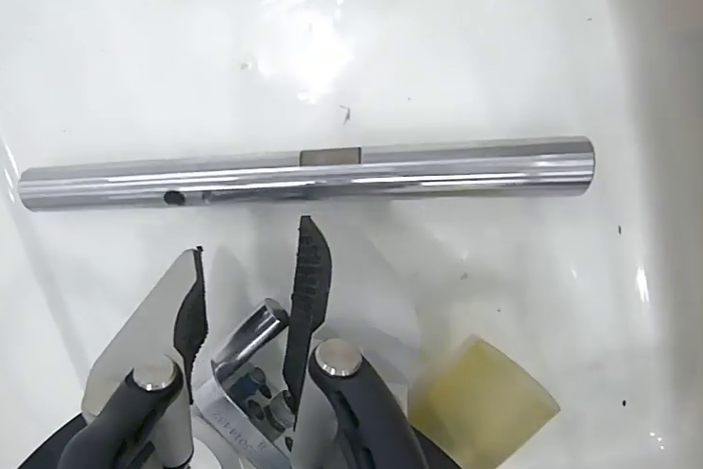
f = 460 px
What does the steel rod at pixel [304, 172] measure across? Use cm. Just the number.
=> 1.4
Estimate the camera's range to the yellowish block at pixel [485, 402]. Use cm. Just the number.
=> 12.8
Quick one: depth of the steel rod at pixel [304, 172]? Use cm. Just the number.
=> 13.0
